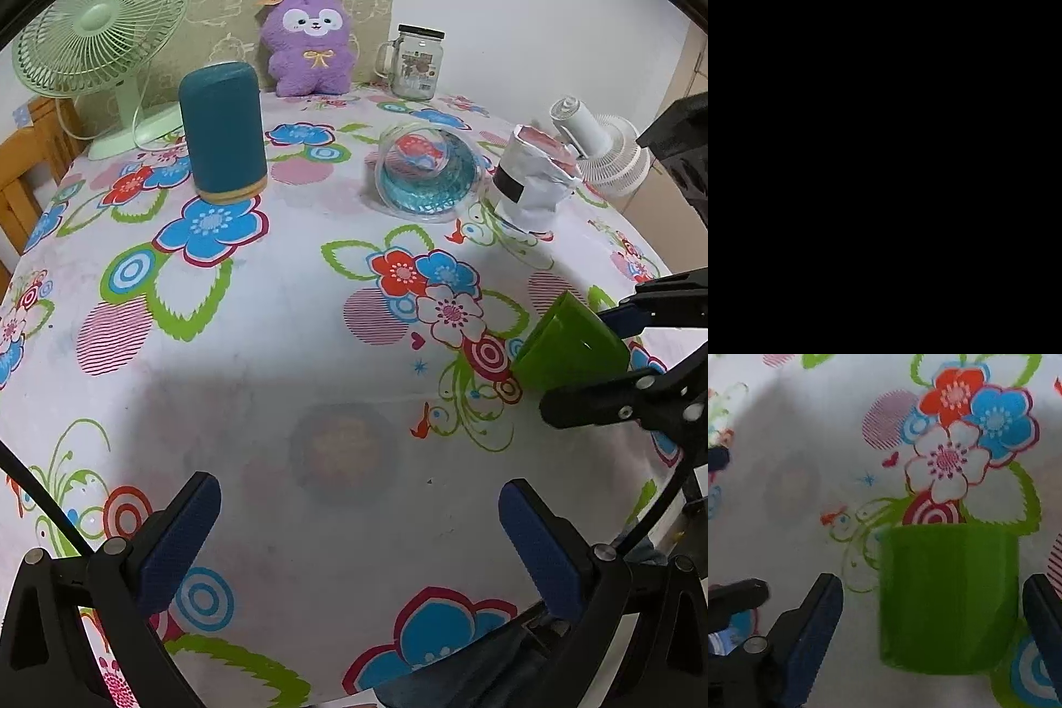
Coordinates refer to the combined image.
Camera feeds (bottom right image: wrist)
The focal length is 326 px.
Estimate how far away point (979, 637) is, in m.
0.091
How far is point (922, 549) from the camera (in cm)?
9.6
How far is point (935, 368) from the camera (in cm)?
17.8
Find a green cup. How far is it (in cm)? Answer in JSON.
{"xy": [947, 595], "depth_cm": 9.2}
